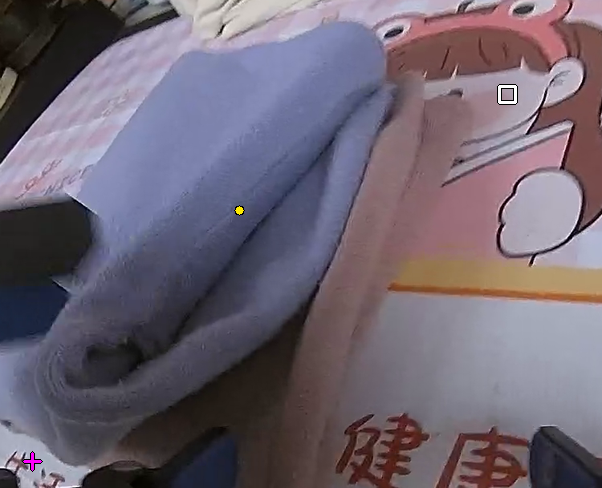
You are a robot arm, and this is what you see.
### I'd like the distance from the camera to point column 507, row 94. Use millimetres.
I'd say 272 millimeters.

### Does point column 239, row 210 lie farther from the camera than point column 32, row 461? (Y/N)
N

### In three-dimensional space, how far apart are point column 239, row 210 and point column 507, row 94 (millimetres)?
About 146 millimeters apart.

